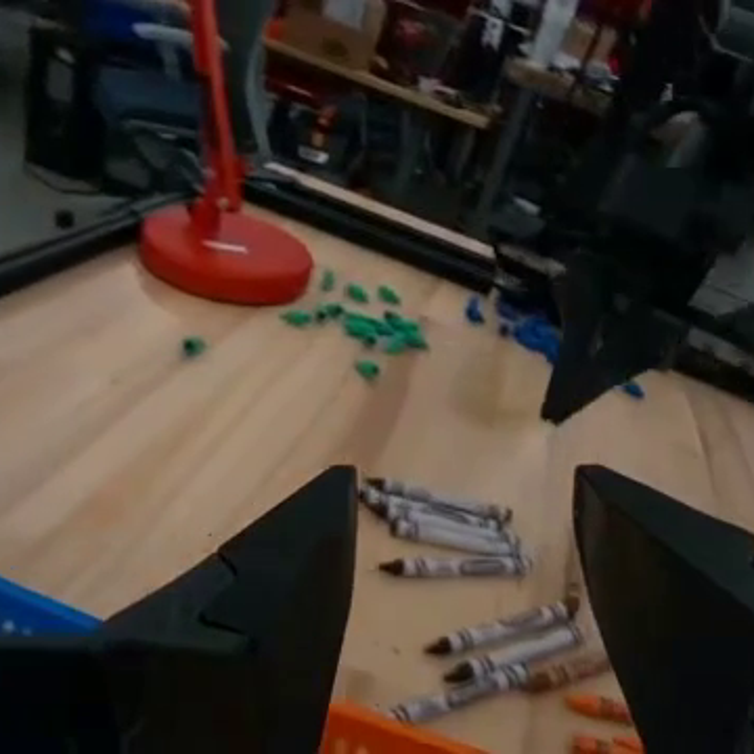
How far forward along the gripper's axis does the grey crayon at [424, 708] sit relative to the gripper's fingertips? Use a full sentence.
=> Projected onto the approach axis, the distance from the fingertips to the grey crayon at [424, 708] comes to 12.7 centimeters.
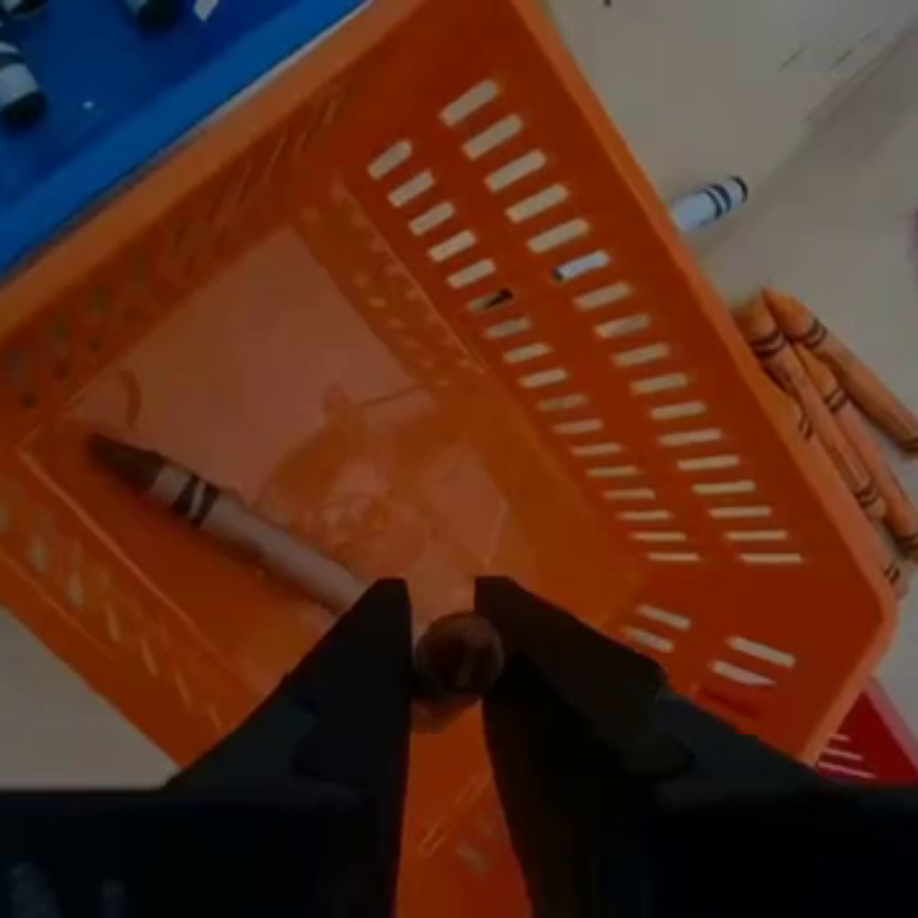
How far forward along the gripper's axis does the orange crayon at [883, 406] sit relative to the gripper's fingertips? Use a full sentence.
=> Projected onto the approach axis, the distance from the fingertips to the orange crayon at [883, 406] comes to 14.7 centimeters.
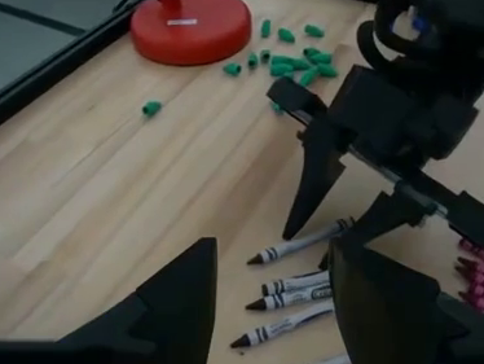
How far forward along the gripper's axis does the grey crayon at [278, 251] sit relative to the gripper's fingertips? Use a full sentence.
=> Projected onto the approach axis, the distance from the fingertips to the grey crayon at [278, 251] comes to 18.1 centimeters.
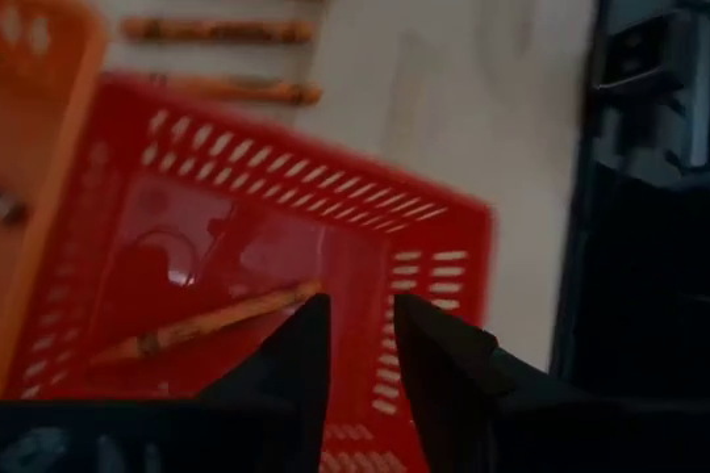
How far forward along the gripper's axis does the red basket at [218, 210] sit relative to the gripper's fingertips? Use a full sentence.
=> Projected onto the approach axis, the distance from the fingertips to the red basket at [218, 210] comes to 7.9 centimeters.
